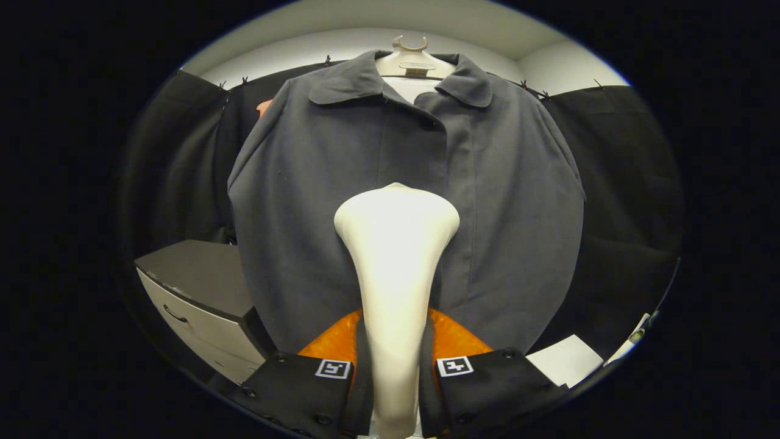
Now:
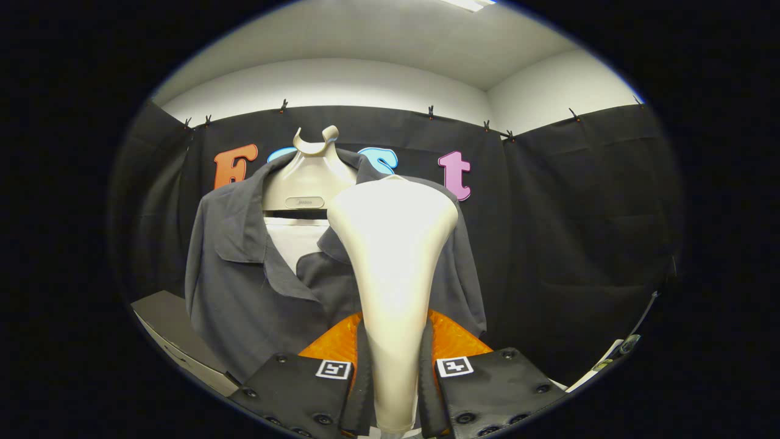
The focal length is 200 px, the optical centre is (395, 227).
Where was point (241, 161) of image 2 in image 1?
hidden
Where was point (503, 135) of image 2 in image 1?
[540, 95]
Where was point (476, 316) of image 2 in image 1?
[575, 175]
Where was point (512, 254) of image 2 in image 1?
hidden
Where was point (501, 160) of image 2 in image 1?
hidden
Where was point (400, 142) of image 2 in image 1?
hidden
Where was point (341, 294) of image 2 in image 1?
[463, 132]
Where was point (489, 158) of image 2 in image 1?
hidden
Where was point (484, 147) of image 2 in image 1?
hidden
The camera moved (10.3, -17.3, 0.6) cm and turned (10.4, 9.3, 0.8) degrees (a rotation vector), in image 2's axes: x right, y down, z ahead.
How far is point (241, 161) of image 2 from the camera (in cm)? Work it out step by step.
Match in image 1: hidden, so can't triangulate
Depth by eye ≈ 75.2 cm
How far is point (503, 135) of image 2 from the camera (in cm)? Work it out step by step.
Match in image 1: (540, 95)
Lens distortion: too large to triangulate
Depth by eye ≈ 107.6 cm
